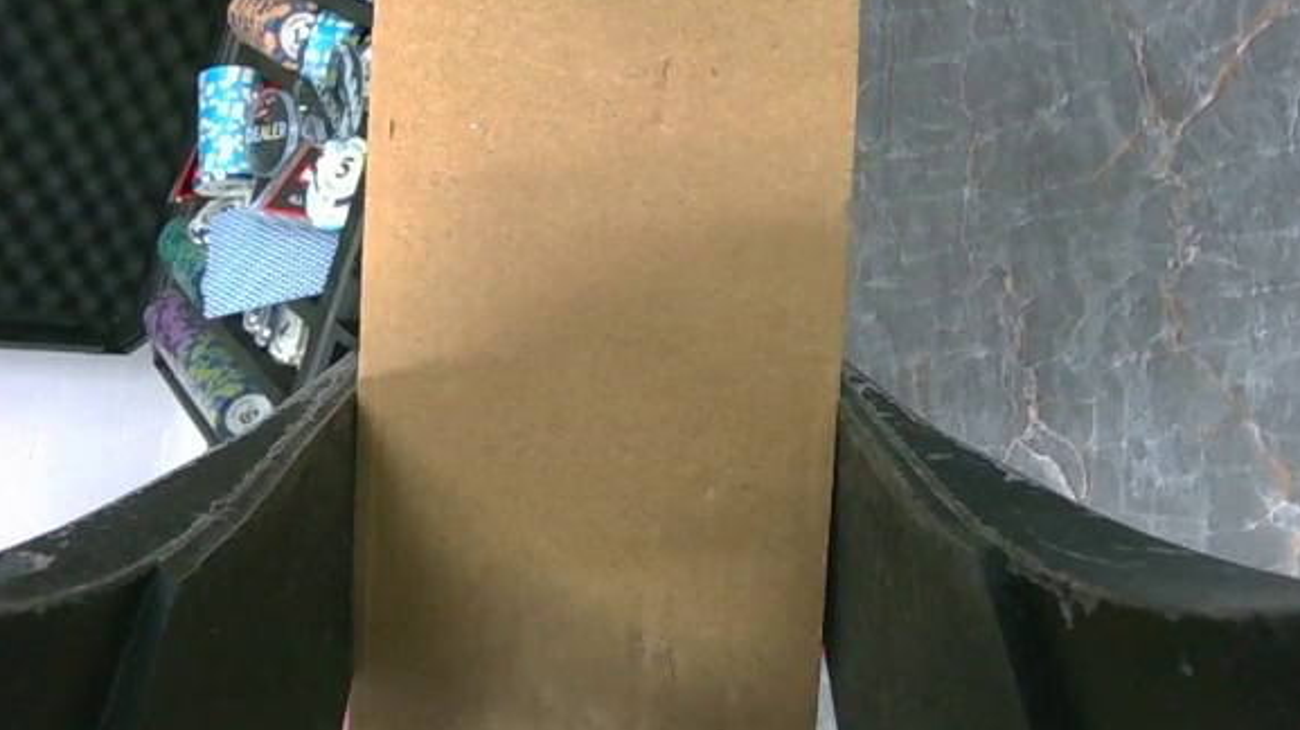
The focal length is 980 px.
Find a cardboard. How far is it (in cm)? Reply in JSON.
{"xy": [611, 158], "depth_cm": 11.9}
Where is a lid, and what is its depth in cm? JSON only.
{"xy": [1, 41], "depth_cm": 54.3}
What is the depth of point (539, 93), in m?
0.120
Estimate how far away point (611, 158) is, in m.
0.119
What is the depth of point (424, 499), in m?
0.122
